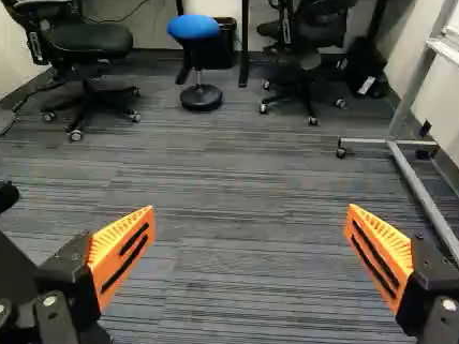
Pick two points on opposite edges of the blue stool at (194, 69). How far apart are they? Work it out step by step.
Real span ≈ 62.7 cm
Endpoints: (192, 15), (197, 111)
Span in the image = √((197 - 192)² + (111 - 15)²) = 96 px
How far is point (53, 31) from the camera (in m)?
1.50
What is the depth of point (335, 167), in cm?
146.5
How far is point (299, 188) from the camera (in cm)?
134.5
